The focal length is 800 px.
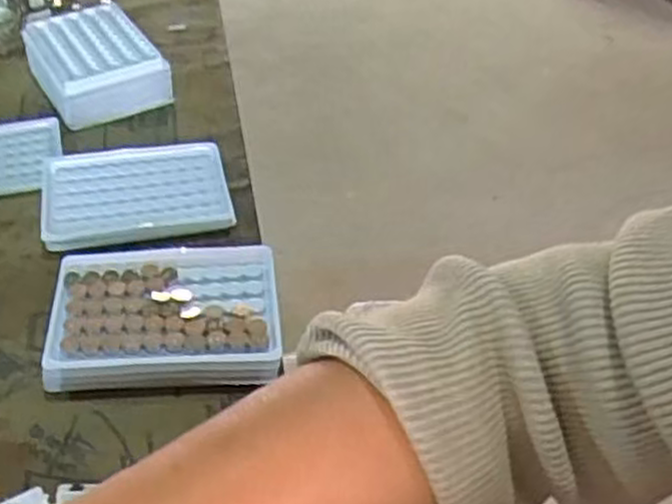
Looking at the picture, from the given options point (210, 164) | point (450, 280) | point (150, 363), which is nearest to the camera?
point (450, 280)

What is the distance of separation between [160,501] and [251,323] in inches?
6.69

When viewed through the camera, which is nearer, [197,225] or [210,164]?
[197,225]

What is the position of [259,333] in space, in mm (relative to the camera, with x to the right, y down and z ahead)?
(-42, 45, 434)

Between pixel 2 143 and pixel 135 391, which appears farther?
pixel 2 143

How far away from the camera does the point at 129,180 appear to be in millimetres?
572

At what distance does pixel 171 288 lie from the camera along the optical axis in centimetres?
46.1

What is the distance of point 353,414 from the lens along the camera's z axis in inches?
12.05

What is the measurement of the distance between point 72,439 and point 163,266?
12.2 centimetres

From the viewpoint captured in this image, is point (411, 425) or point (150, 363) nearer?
point (411, 425)

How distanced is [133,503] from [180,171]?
344 millimetres

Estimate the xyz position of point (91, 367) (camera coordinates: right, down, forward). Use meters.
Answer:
(-0.131, 0.061, 0.410)

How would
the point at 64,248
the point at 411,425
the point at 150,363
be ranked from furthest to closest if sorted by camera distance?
the point at 64,248 → the point at 150,363 → the point at 411,425

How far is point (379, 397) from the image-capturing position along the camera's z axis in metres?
0.31

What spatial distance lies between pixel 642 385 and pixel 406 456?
3.33 inches

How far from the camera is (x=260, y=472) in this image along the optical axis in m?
0.29

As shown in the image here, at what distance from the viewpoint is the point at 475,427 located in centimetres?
30.4

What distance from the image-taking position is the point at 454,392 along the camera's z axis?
0.994 feet

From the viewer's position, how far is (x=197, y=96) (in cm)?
69.2

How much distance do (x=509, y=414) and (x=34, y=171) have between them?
1.380ft

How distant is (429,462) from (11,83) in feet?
1.93

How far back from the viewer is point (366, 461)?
0.982 feet

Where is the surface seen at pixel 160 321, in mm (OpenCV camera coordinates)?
(-98, 38, 436)
